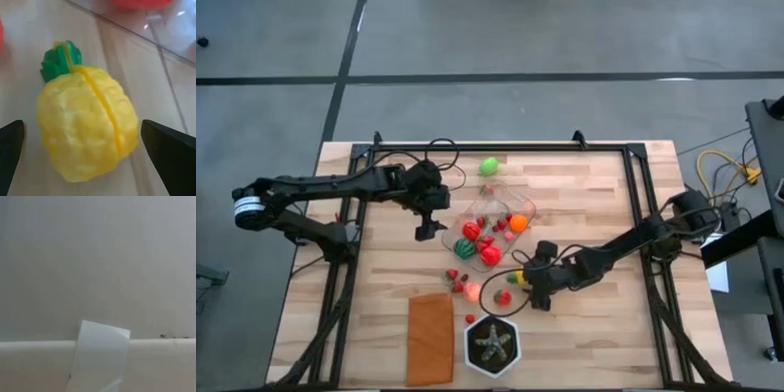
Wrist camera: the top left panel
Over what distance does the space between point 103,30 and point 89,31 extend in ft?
0.036

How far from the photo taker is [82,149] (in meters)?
0.071

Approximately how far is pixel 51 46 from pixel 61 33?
13 mm

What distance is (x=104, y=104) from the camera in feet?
0.254

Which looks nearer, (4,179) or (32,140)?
(4,179)

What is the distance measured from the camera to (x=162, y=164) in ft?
0.313

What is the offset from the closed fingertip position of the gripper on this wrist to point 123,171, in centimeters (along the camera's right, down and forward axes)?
(2.2, 2.8, 0.5)

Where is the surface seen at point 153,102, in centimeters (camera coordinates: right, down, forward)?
(3.9, 0.3, 13.3)

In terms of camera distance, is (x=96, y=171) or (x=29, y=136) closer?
(x=96, y=171)

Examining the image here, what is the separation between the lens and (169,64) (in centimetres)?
14.5

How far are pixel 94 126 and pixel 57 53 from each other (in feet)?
0.158

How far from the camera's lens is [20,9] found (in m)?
0.128

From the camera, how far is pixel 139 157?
0.393ft

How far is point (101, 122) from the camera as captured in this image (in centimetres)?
7.4

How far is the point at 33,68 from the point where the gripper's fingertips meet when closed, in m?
0.056

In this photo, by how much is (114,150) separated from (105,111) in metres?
0.016

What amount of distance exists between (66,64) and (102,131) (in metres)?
0.042

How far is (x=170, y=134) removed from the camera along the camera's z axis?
0.298 ft

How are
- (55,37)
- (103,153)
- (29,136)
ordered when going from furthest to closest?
(55,37), (29,136), (103,153)

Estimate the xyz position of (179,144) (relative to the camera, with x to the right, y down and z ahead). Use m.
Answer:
(0.035, 0.021, 0.083)

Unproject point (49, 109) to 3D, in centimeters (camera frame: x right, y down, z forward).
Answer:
(-2.2, 0.5, 7.7)

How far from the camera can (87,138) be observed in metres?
0.071

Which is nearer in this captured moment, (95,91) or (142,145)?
(95,91)

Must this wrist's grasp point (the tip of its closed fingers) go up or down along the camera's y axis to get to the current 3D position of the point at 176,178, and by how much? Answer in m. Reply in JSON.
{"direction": "down", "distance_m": 0.018}

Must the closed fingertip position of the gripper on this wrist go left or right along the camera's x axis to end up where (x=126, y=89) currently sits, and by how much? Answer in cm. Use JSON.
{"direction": "right", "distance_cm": 2.6}

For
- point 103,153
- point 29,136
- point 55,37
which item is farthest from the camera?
point 55,37

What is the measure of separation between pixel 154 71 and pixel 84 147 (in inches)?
3.65
